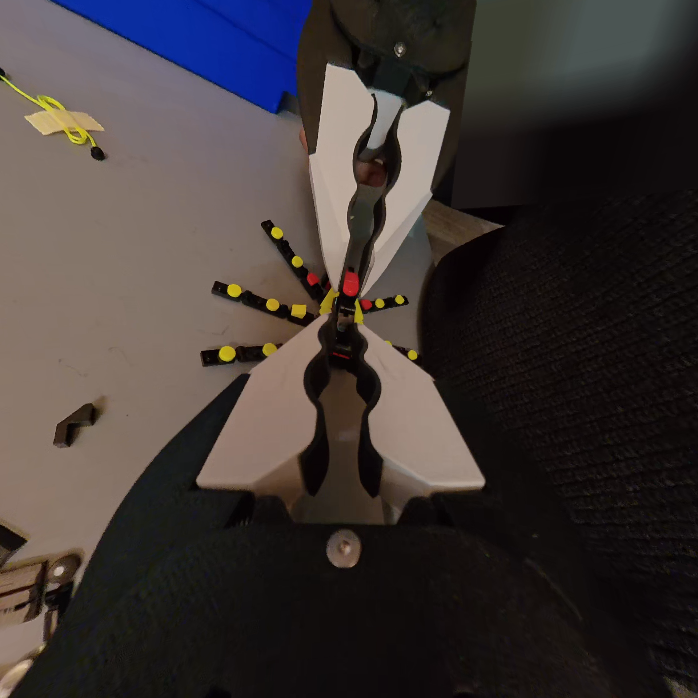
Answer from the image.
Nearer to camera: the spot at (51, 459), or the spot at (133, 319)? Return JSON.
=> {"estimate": "spot at (51, 459)"}
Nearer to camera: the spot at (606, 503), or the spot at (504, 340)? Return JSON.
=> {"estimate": "spot at (606, 503)"}
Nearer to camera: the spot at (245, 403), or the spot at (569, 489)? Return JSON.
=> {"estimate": "spot at (245, 403)"}
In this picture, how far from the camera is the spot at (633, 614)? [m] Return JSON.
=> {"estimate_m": 0.115}
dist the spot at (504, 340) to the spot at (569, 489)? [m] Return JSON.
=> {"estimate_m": 0.084}
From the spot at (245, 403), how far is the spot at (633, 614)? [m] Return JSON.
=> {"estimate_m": 0.170}
